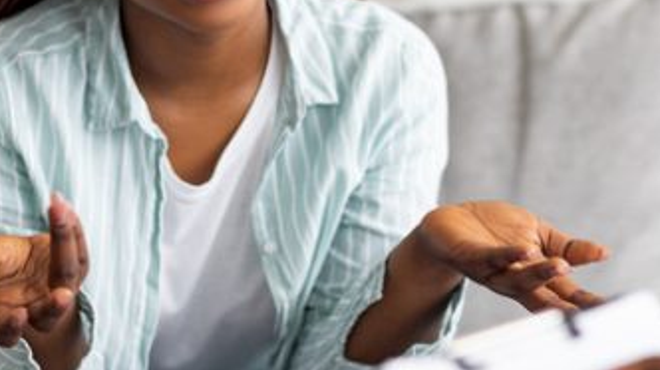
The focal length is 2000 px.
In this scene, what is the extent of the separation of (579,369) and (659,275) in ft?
2.93

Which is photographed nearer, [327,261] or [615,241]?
[327,261]

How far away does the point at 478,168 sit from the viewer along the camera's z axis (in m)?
1.93

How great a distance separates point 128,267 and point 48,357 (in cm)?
10

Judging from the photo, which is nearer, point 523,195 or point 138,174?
point 138,174

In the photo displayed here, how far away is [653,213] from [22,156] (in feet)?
2.18

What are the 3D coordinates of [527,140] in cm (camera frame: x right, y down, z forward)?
(19, -4, 193)

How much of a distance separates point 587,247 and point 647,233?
0.60m

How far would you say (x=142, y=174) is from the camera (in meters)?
1.62

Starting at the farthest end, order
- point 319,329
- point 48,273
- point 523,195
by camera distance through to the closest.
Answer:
point 523,195 → point 319,329 → point 48,273

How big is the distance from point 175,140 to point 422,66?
22cm

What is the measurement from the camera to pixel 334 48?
1.66 meters

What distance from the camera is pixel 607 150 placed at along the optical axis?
194 centimetres

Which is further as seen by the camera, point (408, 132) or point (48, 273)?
point (408, 132)

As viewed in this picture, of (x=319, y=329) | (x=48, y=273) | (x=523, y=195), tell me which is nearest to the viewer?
(x=48, y=273)

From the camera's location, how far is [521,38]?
6.47 feet

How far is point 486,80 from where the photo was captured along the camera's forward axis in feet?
6.39

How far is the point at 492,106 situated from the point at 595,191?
0.42ft

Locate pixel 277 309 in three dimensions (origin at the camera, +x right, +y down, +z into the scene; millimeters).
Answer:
(-43, 101, 1628)

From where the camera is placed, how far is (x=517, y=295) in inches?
55.7

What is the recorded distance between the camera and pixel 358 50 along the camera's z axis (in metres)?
1.67

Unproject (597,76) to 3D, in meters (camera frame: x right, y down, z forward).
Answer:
(0.26, -0.11, 1.95)

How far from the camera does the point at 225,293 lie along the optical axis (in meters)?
1.65
